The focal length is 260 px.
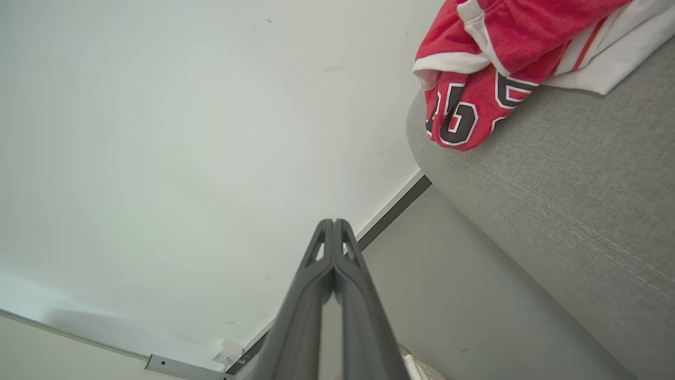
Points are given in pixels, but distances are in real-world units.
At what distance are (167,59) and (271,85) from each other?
21.7cm

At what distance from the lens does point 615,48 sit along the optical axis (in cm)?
15.7

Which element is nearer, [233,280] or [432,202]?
[432,202]

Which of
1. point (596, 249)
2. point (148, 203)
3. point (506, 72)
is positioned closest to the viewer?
point (596, 249)

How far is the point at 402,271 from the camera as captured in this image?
0.70 meters

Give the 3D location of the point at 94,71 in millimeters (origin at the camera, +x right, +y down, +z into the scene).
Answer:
(-515, -296, 520)

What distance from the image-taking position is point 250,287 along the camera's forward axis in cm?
89.2

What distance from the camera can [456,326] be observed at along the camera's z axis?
1.689ft

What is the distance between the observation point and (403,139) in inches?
27.30

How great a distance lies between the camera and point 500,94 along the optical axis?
20.9 centimetres

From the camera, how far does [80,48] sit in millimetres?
495

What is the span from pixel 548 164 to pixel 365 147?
524 millimetres

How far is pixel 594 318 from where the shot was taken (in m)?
0.18

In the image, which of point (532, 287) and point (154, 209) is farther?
point (154, 209)

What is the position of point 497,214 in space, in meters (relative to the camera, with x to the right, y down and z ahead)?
(0.159, 0.004, 0.251)

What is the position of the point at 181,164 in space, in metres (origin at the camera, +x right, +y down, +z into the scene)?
(-0.392, -0.117, 0.648)

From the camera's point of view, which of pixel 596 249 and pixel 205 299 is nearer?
pixel 596 249

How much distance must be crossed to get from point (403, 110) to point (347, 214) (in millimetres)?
330

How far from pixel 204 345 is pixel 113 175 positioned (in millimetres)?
745

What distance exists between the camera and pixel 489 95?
215mm

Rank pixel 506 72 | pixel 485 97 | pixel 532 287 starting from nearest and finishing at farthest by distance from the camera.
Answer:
1. pixel 506 72
2. pixel 485 97
3. pixel 532 287

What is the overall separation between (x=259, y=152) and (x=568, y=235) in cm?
62.6

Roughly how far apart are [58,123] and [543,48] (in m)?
0.88
